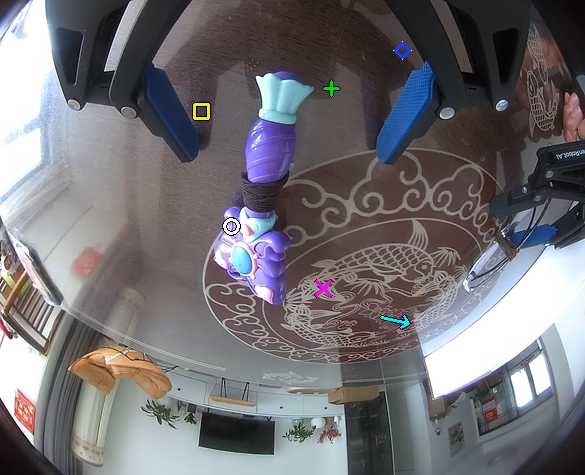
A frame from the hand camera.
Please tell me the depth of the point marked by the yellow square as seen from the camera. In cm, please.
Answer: 10.1
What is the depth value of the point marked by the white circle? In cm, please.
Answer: 12.5
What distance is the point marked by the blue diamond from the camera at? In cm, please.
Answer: 7.8
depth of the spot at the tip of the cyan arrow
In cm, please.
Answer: 23.5
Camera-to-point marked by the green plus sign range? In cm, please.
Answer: 9.5
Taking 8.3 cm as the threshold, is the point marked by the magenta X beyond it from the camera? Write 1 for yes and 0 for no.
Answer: 1
